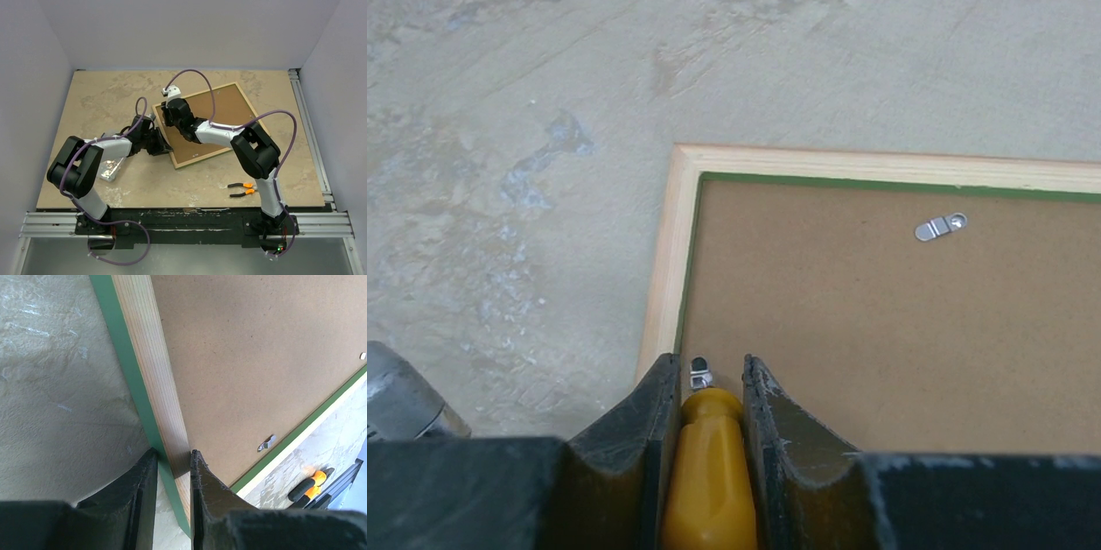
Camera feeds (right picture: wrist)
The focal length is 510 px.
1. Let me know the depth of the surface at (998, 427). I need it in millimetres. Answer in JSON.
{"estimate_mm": 205}
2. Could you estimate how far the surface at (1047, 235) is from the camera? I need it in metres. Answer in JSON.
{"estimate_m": 0.230}
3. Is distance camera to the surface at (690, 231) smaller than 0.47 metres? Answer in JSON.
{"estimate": true}
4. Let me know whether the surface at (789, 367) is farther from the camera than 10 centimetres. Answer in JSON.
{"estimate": true}
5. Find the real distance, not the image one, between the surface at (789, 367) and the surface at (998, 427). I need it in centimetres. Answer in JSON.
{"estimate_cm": 8.7}
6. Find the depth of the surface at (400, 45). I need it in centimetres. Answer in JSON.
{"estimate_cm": 29.2}
